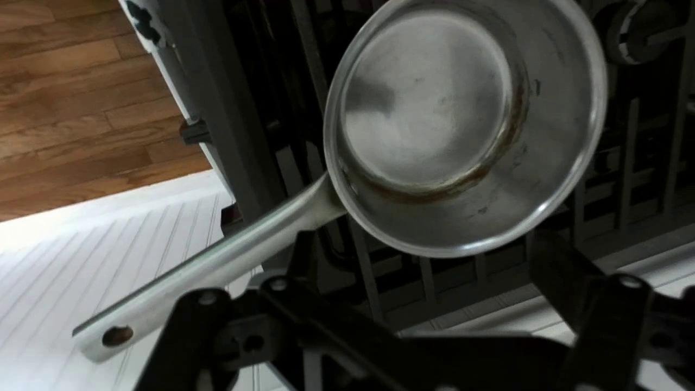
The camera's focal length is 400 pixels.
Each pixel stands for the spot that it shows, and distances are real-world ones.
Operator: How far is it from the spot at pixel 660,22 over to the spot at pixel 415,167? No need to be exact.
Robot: roughly 25 centimetres
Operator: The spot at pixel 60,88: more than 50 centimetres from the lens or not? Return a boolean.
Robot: true
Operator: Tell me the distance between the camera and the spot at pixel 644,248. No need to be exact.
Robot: Close to 51 centimetres.
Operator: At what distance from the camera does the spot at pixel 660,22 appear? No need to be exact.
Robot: It's 34 centimetres away.
